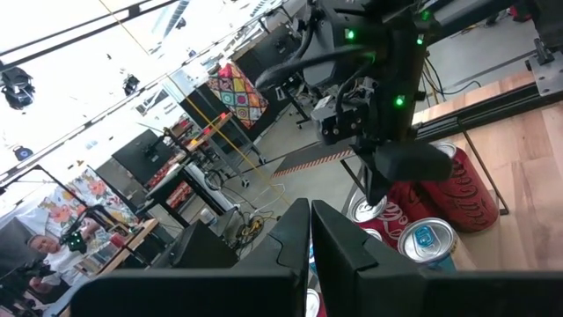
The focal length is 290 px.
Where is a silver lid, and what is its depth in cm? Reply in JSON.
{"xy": [427, 239], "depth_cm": 26.4}
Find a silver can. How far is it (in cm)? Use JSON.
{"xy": [313, 299], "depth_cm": 31.5}
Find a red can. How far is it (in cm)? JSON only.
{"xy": [460, 195], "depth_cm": 35.4}
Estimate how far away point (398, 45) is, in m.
0.273
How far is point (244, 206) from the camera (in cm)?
370.8
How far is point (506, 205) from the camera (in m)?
0.434
